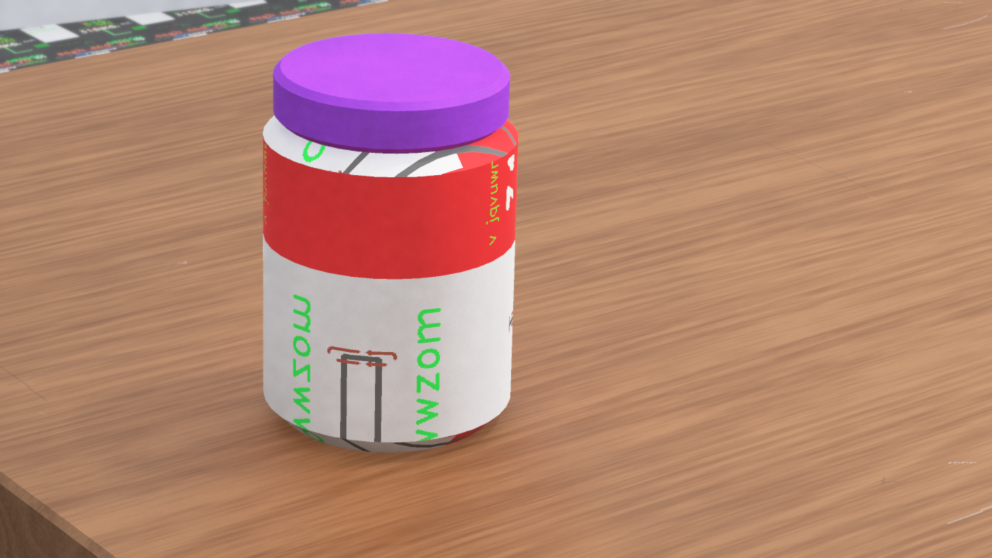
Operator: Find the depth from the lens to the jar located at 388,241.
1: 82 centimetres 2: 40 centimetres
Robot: 1: 82 centimetres
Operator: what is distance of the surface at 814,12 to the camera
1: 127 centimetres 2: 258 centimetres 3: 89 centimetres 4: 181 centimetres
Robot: 1: 127 centimetres
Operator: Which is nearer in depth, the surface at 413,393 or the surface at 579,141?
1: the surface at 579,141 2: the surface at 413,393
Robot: 2: the surface at 413,393
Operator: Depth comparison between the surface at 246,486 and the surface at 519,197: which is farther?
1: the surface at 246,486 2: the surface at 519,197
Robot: 2: the surface at 519,197
